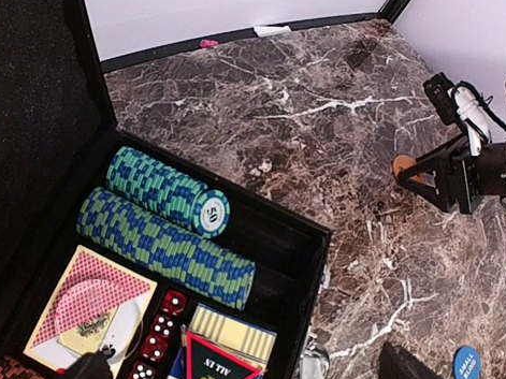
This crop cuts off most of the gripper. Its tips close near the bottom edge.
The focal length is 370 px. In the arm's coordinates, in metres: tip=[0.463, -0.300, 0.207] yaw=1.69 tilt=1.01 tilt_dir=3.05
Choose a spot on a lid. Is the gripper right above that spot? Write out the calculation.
Lid: pixel (4, 89)
Spot straight below the gripper: (167, 378)
Gap right in the image ≈ -0.123 m
Gap up in the image ≈ 0.137 m
Image right, in the arm's axes = (cos(yaw), sin(yaw)) = (cos(1.69), sin(1.69)) = (-0.119, 0.993)
Image up, in the arm's axes = (-sin(yaw), cos(yaw)) = (-0.993, -0.119)
Move = gap right × image right + gap up × image up = -0.123 × (-0.119, 0.993) + 0.137 × (-0.993, -0.119) = (-0.121, -0.138) m
Goal = tip + move = (0.463, -0.300) + (-0.121, -0.138) = (0.342, -0.438) m
Length of the move = √((-0.121)² + (-0.138)²) = 0.184 m
Lined up (within 0.02 m)? 0.184 ≥ 0.02, so no
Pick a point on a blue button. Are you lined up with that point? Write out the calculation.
Blue button: pixel (467, 363)
Spot straight below the gripper: (167, 378)
Gap right in the image ≈ 0.328 m
Gap up in the image ≈ -0.011 m (as if seen from straight overhead; perspective puts the point's pixel above the landing spot)
Image right, in the arm's axes = (cos(yaw), sin(yaw)) = (cos(1.69), sin(1.69)) = (-0.119, 0.993)
Image up, in the arm's axes = (-sin(yaw), cos(yaw)) = (-0.993, -0.119)
Move = gap right × image right + gap up × image up = 0.328 × (-0.119, 0.993) + (-0.011) × (-0.993, -0.119) = (-0.028, 0.327) m
Goal = tip + move = (0.463, -0.300) + (-0.028, 0.327) = (0.435, 0.027) m
Length of the move = √((-0.028)² + 0.327²) = 0.328 m
Lined up (within 0.02 m)? 0.328 ≥ 0.02, so no
